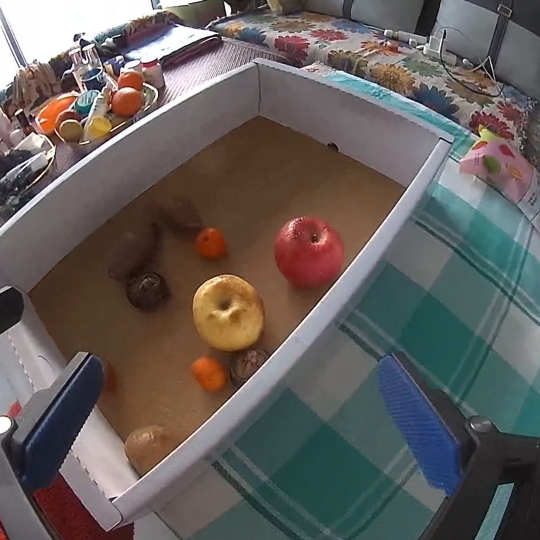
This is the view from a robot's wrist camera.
### If a horizontal line swept up the image from its bottom edge, which would it touch first, the red apple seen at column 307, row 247 or the pink packet seen at column 495, row 161?
the red apple

### Would shoving the pink packet seen at column 495, row 161 rightward bring it closer to the middle of the picture?
no

### If rows were numbered upward starting from the bottom edge, which of the red apple or the pink packet seen at column 495, row 161 would be in a lower-numbered row?
the red apple

### Would shoving the pink packet seen at column 495, row 161 rightward bring it closer to the middle of the picture?
no

